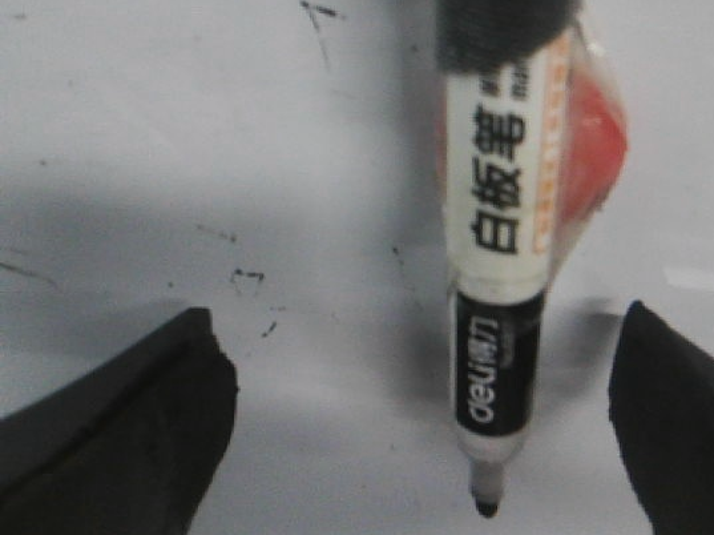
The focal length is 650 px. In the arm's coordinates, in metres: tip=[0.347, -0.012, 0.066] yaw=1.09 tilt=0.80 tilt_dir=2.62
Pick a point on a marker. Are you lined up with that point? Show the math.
Marker: at (505, 254)
Where the gripper would land, going straight down: (415, 416)
Error right in the picture ~ 0.007 m
Error up in the picture ~ 0.013 m
Picture right, in the arm's axes = (cos(yaw), sin(yaw)) = (cos(1.09), sin(1.09)) = (0.462, 0.887)
Picture up, in the arm's axes = (-sin(yaw), cos(yaw)) = (-0.887, 0.462)
Move = error right * picture right + error up * picture up = 0.007 * (0.462, 0.887) + 0.013 * (-0.887, 0.462) = (-0.008, 0.012) m
New position = tip + move = (0.347, -0.012) + (-0.008, 0.012) = (0.339, 0.000) m
Length of the move = sqrt((-0.008)**2 + 0.012**2) = 0.014 m
Lined up (within 0.02 m)? 0.014 < 0.02, so yes
